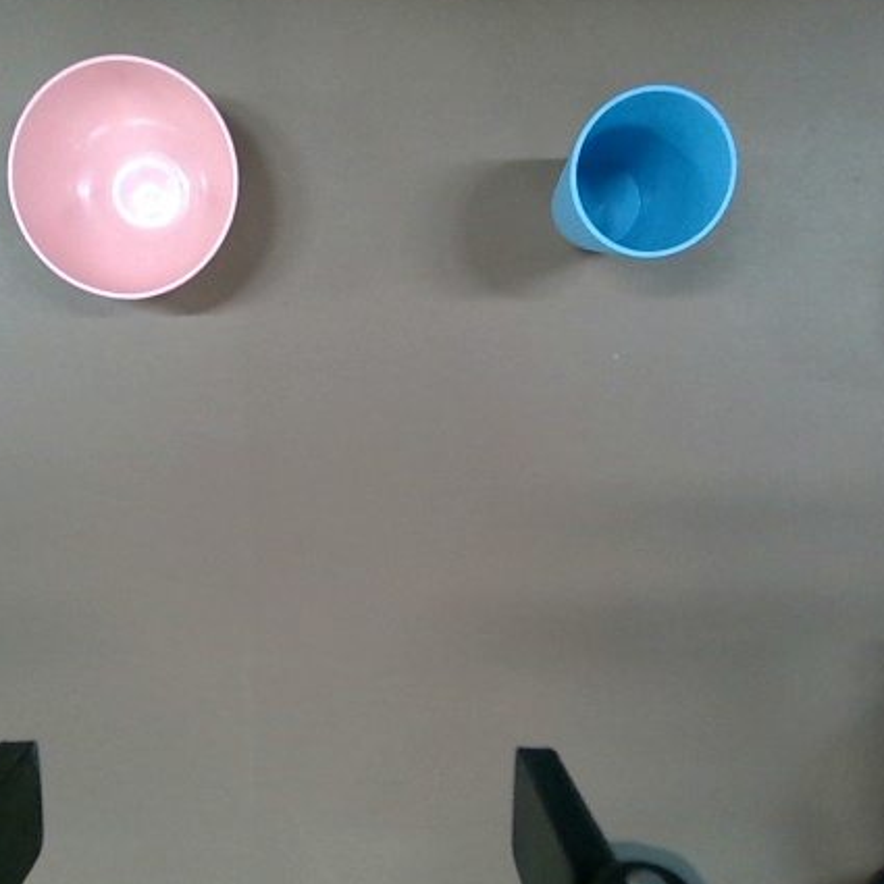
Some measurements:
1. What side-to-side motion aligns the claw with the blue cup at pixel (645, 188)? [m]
Estimate: 0.202 metres to the right.
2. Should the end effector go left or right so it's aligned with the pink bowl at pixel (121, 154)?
Pretty sure it's left.
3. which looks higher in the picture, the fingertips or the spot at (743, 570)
The spot at (743, 570) is higher in the picture.
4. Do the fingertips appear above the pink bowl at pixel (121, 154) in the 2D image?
No.
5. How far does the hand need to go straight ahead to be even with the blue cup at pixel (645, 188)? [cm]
34.7 centimetres more.
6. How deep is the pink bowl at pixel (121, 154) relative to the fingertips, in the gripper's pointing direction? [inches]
14.4 inches or so.
